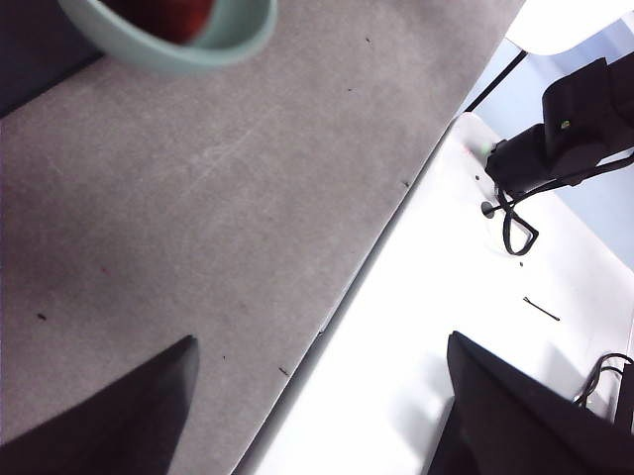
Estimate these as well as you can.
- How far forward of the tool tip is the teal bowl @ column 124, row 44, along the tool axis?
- 147 mm
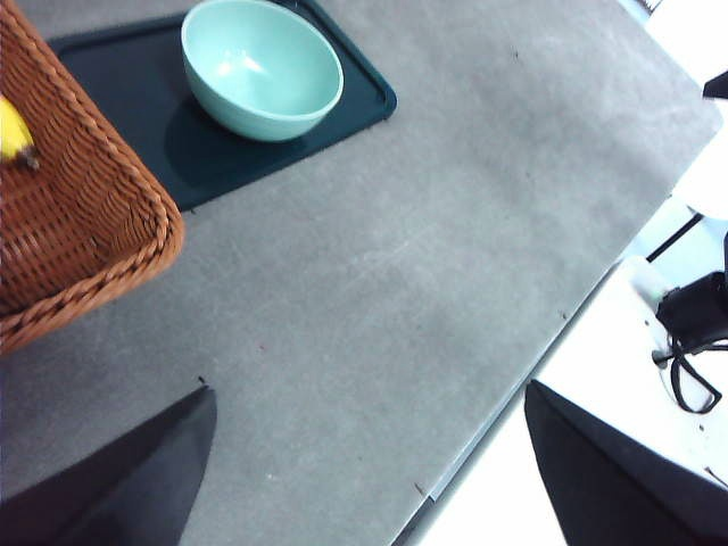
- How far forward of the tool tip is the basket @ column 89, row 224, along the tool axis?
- 205 mm
